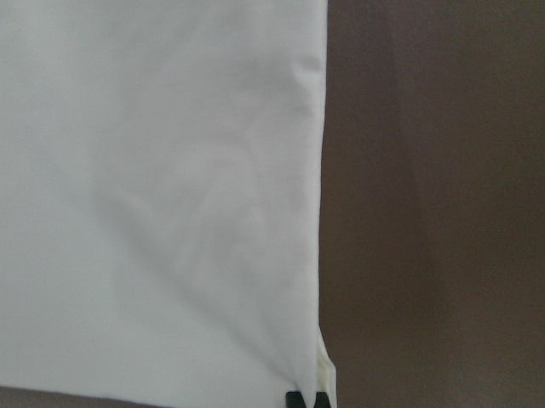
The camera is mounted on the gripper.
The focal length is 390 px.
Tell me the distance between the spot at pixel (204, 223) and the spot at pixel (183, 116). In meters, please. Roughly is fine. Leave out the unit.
0.05
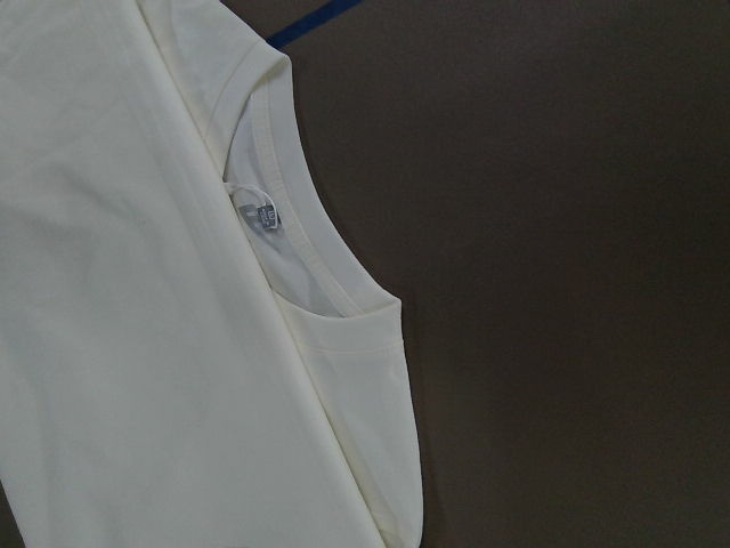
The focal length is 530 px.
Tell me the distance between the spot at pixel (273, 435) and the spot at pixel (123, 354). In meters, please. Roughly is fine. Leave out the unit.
0.12
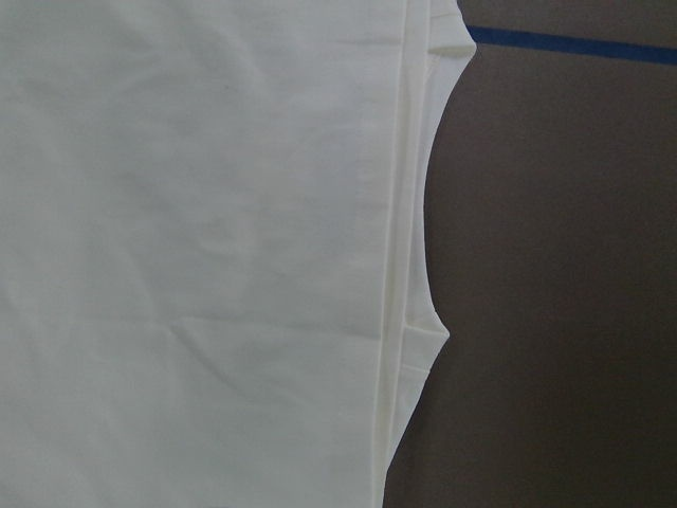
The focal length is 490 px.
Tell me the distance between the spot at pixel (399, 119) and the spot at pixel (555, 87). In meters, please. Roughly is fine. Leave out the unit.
0.09
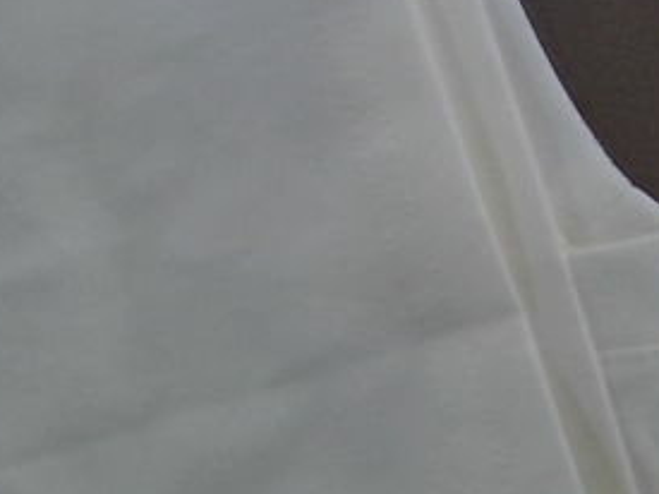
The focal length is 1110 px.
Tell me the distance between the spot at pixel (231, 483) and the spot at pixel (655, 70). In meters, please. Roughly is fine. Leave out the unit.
0.12
